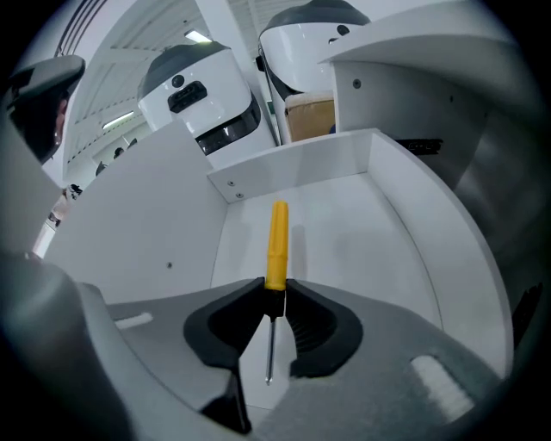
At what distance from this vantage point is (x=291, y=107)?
239 mm

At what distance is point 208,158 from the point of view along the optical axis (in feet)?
1.757

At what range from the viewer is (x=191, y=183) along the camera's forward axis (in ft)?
0.564

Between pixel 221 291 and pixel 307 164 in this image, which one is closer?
pixel 221 291

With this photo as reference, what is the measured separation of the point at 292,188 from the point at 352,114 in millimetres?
162

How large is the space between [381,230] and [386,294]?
80mm

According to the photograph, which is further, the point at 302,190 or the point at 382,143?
the point at 302,190

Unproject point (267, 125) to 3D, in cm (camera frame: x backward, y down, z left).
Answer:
(-60.5, -48.4, 4.3)

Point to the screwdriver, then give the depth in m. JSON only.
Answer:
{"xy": [276, 245], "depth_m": 0.111}

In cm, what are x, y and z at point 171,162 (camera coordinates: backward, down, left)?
(-13.8, -7.2, 13.7)

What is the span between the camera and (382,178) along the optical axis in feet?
0.544

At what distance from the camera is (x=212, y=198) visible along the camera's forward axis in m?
0.214

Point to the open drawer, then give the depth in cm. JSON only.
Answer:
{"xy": [296, 168], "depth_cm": 20.6}

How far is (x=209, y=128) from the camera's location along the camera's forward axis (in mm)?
455

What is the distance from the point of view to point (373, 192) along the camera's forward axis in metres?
0.180

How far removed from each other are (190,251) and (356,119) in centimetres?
31.3

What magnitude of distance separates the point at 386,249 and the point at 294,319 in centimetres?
13.5

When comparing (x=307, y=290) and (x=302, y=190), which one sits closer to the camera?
(x=307, y=290)

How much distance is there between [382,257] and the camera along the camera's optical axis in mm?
125
